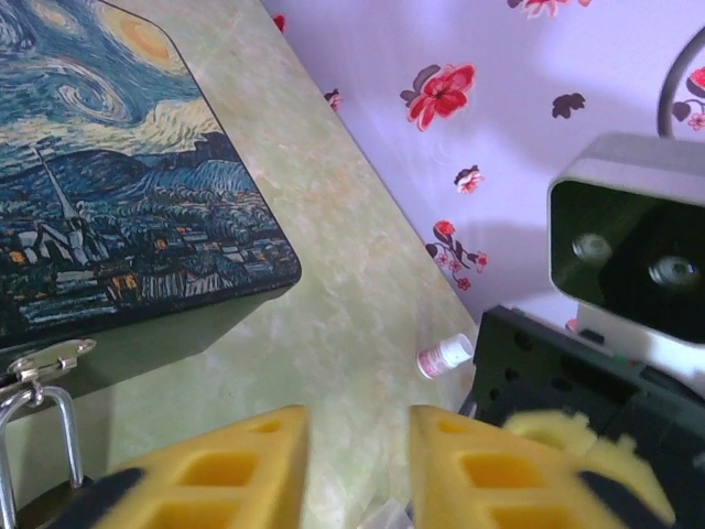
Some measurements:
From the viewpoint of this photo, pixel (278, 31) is 69.1 cm away.
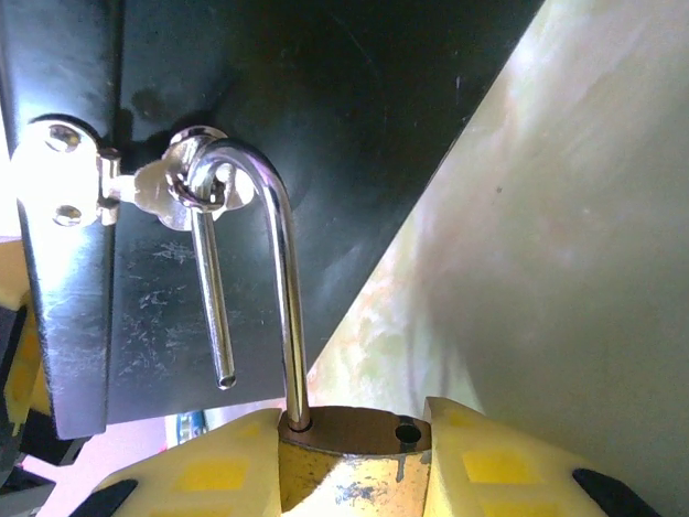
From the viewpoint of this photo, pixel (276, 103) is 8.0 cm away.
